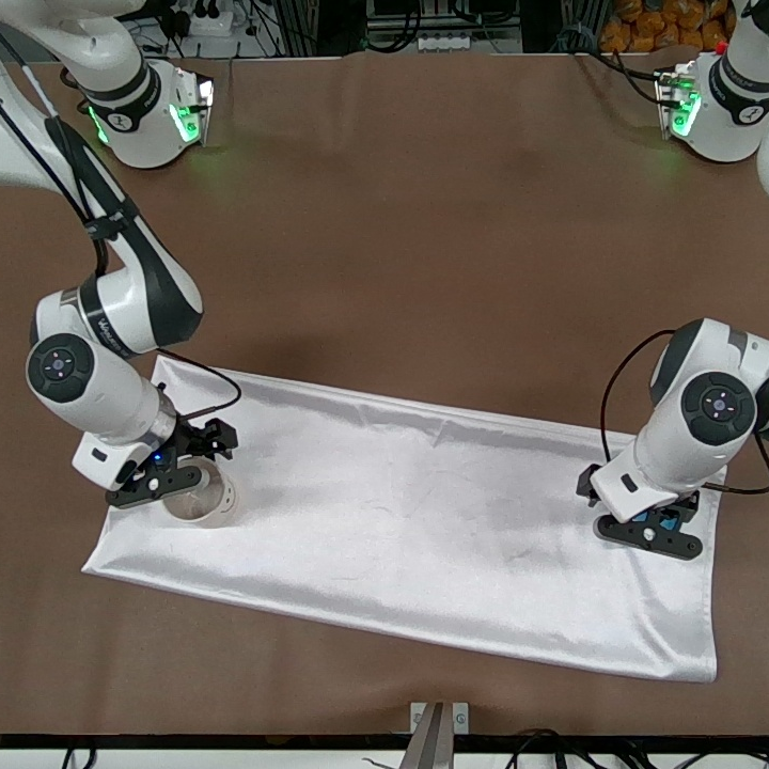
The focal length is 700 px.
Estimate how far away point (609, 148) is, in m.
1.279
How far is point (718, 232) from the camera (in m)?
1.210
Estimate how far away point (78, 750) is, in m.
0.966
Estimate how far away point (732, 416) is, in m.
0.641
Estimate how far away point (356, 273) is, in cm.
119.3
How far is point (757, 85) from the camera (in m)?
1.103
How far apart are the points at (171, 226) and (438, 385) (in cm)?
55.3
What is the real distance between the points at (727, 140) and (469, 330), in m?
0.562
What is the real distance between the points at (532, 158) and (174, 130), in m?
0.636
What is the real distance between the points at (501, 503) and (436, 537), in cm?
10.9
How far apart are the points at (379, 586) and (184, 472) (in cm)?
33.8
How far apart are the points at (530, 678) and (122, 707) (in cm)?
56.4
